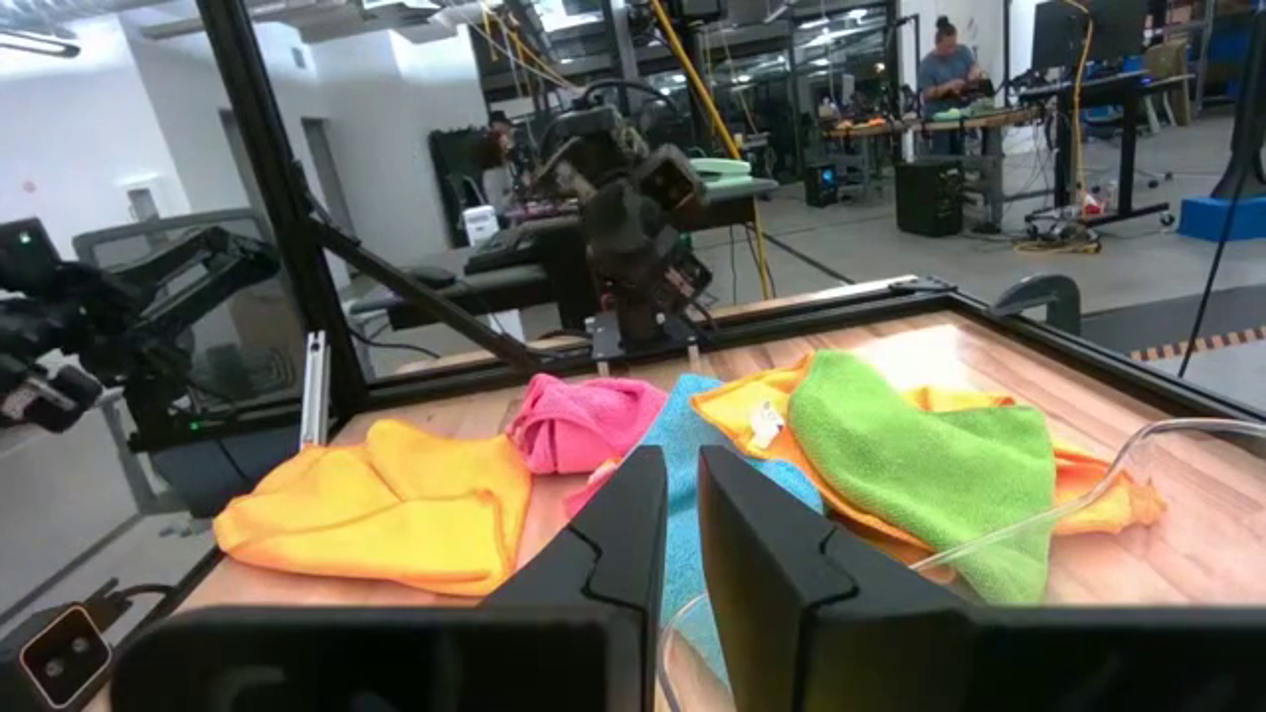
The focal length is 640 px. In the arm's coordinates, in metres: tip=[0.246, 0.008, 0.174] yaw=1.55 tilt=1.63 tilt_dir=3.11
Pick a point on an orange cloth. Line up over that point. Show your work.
Orange cloth: at (1132, 505)
Where the gripper would land: below the image
Offset right in the image ≈ 0.246 m
Offset up in the image ≈ 0.215 m
Image right, in the arm's axes = (cos(yaw), sin(yaw)) = (cos(1.55), sin(1.55)) = (0.021, 1.000)
Image up, in the arm's axes = (-sin(yaw), cos(yaw)) = (-1.000, 0.021)
Move = offset right × image right + offset up × image up = 0.246 × (0.021, 1.000) + 0.215 × (-1.000, 0.021) = (-0.210, 0.251) m
Goal = tip + move = (0.246, 0.008) + (-0.210, 0.251) = (0.036, 0.259) m
Length of the move = √((-0.210)² + 0.251²) = 0.327 m
Already lined up (within 0.02 m)? 0.327 ≥ 0.02, so no
